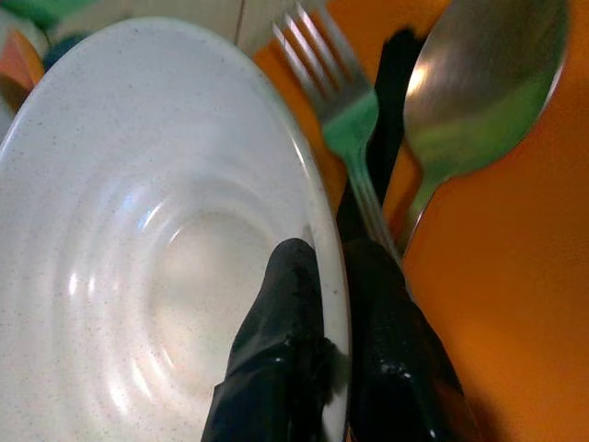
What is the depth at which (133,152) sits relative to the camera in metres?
0.14

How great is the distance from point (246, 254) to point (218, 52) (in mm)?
64

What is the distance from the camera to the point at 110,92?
0.13 meters

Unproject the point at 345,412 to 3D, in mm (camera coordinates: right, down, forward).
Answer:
(8, 32, 61)

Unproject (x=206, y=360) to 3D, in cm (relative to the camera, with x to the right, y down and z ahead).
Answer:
(-3.2, 5.0, 13.1)

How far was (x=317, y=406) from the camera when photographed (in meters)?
0.06

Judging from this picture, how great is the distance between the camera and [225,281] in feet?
0.42

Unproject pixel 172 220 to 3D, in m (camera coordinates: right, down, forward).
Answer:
(-0.049, 0.001, 0.147)

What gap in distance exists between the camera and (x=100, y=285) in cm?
15.6

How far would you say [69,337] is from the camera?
152 mm

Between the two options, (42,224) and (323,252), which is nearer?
(323,252)

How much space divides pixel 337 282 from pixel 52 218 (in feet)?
0.45

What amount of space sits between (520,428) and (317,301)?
8.4 cm

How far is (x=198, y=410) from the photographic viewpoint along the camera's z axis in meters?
0.13

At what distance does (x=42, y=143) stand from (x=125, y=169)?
0.100 feet

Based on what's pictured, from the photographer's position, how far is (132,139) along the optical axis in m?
0.14

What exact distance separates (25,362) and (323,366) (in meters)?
0.14

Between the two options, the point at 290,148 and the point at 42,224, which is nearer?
the point at 290,148

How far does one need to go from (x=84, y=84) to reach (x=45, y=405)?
0.396 feet

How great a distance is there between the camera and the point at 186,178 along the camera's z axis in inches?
5.46
